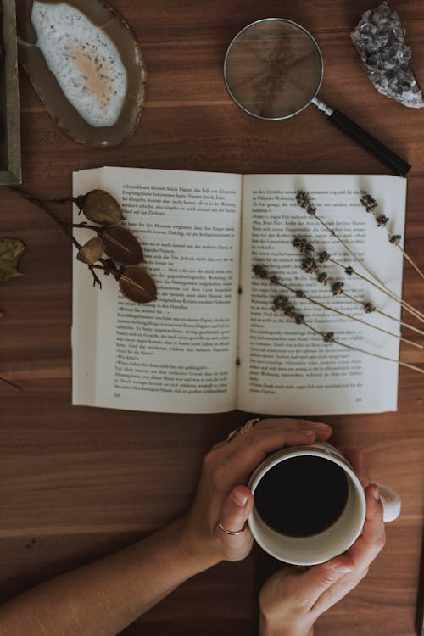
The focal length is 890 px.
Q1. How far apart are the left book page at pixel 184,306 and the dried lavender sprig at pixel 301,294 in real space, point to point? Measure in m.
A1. About 0.095 meters.

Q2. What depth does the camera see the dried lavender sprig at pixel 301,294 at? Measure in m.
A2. About 0.712 meters.

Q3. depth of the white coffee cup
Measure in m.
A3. About 0.637 meters.

